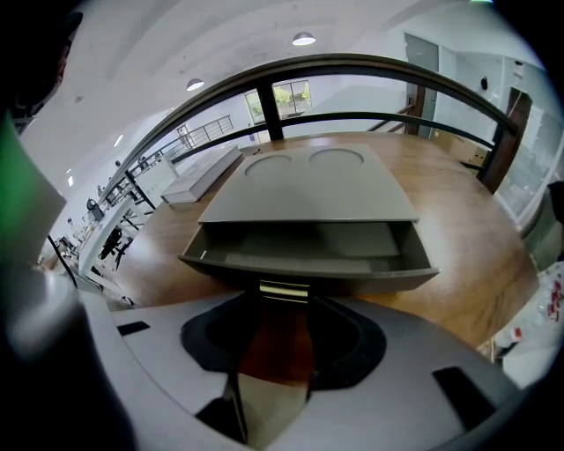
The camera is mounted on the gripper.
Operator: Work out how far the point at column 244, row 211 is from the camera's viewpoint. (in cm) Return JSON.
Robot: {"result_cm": 14.7}
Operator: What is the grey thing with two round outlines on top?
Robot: A box with an open drawer
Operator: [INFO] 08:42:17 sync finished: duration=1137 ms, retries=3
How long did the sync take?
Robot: 1137 ms
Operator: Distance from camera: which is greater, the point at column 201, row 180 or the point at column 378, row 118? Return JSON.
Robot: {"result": "point at column 378, row 118"}
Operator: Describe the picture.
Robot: A gripper is at the front of a grey box with an open drawer on a wooden table, with a dark railing and a bright white room behind it.
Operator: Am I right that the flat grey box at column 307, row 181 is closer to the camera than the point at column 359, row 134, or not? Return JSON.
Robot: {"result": true}
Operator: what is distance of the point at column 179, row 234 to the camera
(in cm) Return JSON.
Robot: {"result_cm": 23.7}
